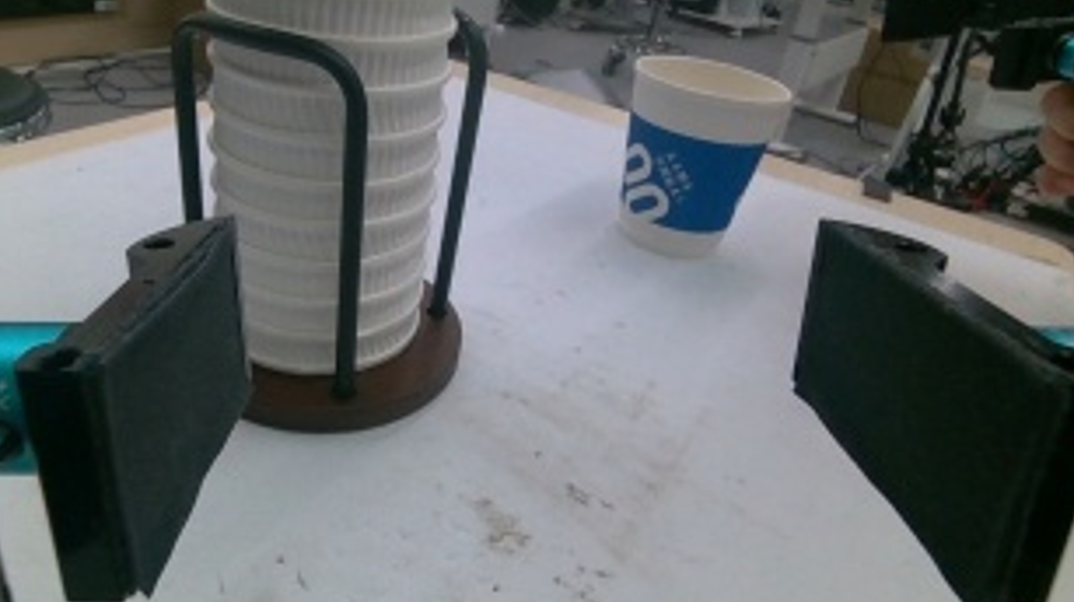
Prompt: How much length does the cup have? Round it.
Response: approximately 11 centimetres

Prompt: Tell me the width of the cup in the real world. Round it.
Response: approximately 6 centimetres

